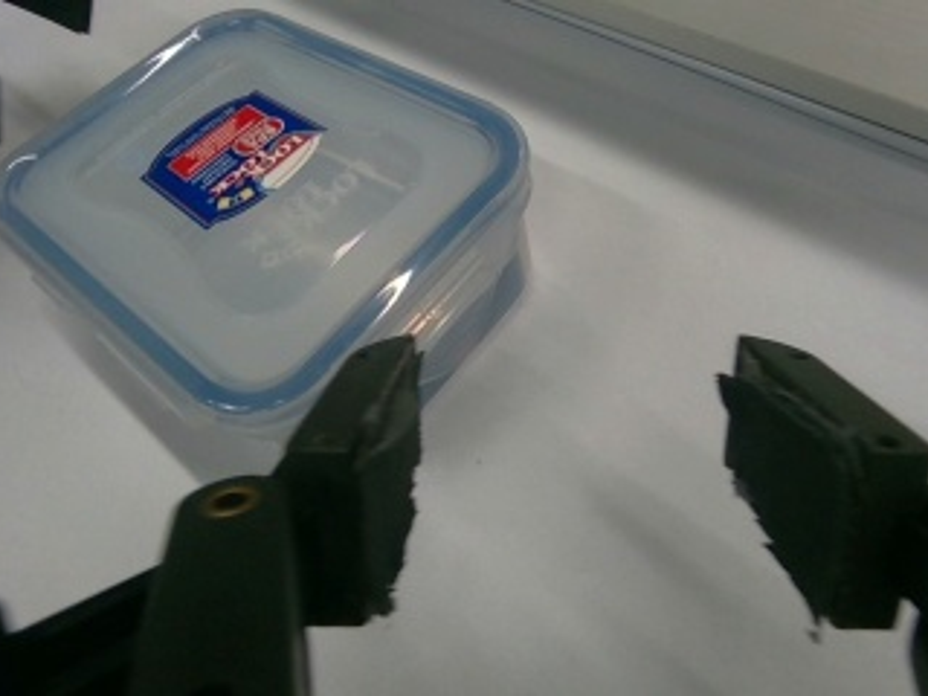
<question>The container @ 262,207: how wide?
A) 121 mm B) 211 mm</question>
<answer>A)</answer>
